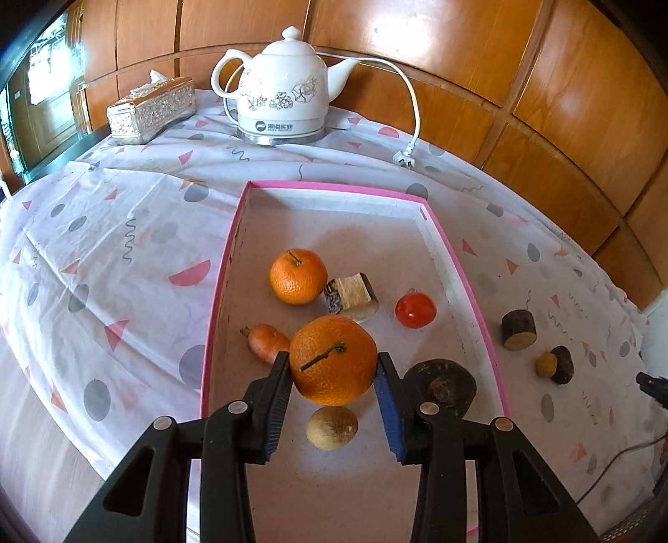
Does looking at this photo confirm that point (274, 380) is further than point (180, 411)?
No

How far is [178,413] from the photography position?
12.7 centimetres

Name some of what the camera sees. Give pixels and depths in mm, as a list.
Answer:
- white tablecloth [125,259]: 184 mm
- dark round fruit [443,386]: 140 mm
- small yellow fruit [546,364]: 186 mm
- pale yellowish fruit [332,427]: 121 mm
- tray [459,267]: 202 mm
- red tomato [416,310]: 174 mm

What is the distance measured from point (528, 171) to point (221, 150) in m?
0.537

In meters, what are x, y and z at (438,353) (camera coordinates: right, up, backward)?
(0.083, -0.048, -0.183)

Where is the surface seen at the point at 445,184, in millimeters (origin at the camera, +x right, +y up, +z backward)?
(182, 171, -358)

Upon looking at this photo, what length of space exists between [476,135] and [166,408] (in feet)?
1.843

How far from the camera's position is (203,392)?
0.114m

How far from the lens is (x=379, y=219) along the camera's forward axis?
0.856 feet

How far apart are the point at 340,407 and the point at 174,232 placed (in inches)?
8.45

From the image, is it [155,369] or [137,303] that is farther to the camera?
[137,303]

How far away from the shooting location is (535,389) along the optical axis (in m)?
0.183

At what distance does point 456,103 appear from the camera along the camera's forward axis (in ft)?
1.052

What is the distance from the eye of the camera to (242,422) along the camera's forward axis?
68 millimetres

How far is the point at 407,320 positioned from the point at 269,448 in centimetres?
13.7

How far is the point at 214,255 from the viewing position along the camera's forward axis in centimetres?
20.4

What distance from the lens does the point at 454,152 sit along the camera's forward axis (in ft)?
1.289

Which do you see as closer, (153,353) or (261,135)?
(153,353)
